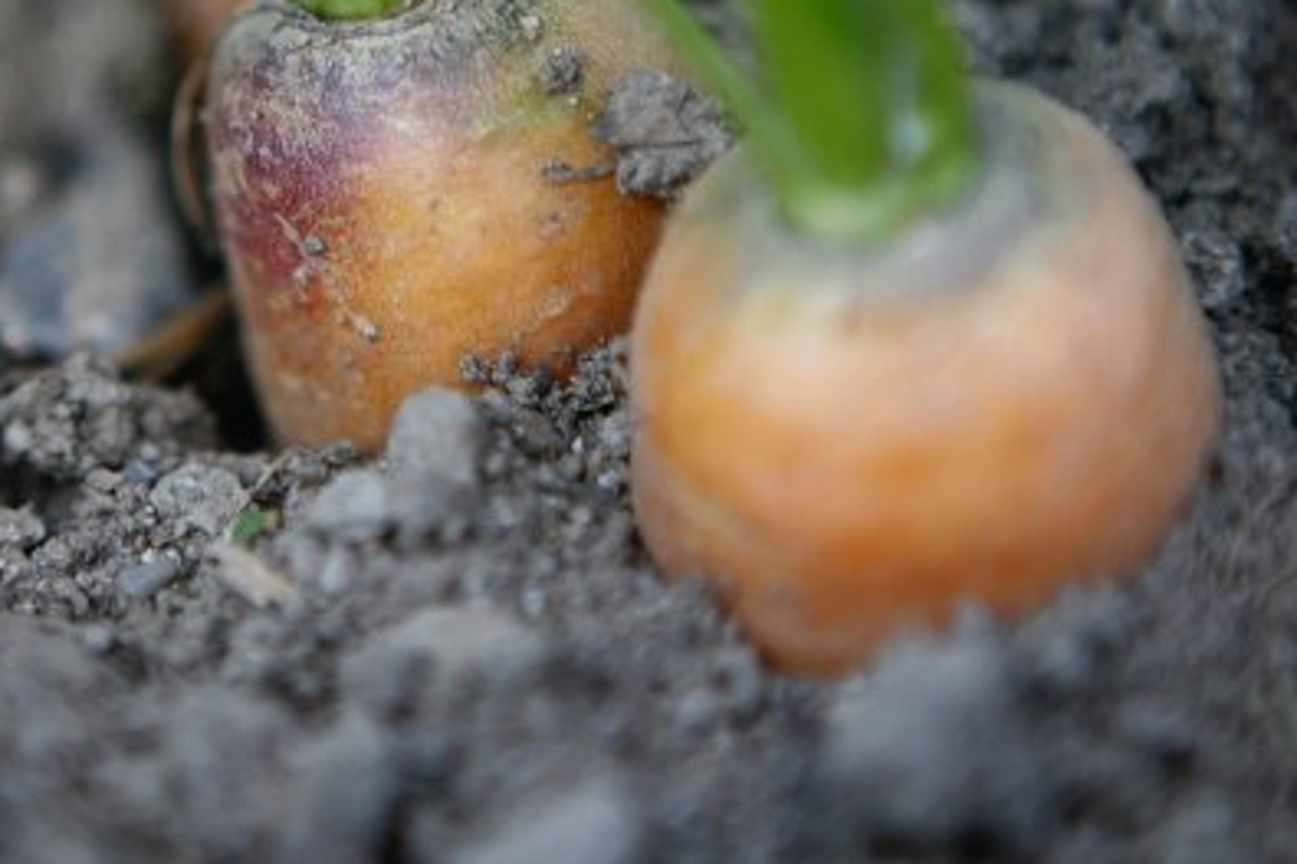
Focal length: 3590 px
[request] Guess how far the carrot near (921,395) is from the lens.
1. 8.0 inches
2. 5.3 inches
[reply] 1.
[request] What's the actual width across the carrot near (921,395)?
1. 2.7 inches
2. 5.4 inches
3. 10.9 inches
4. 1.3 inches
[reply] 4.
